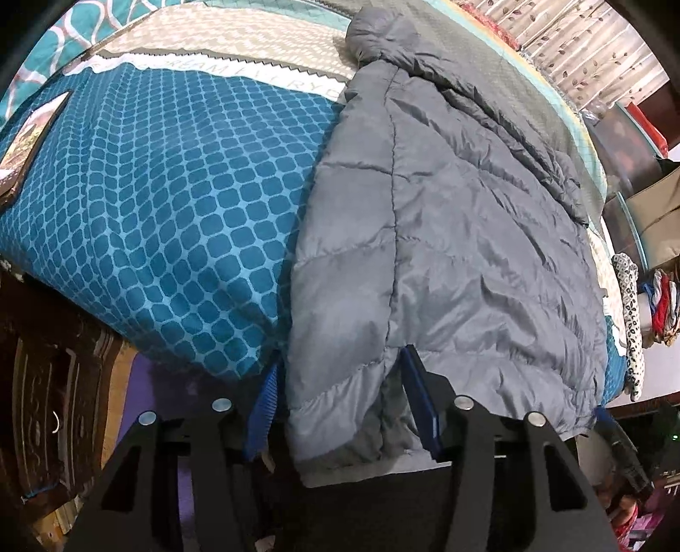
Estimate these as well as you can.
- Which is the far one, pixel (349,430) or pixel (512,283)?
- Pixel (512,283), it's more distant.
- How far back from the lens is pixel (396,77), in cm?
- About 19.5 centimetres.
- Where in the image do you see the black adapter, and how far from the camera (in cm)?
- I don't see a black adapter.
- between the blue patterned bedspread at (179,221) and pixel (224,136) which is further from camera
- My answer is pixel (224,136).
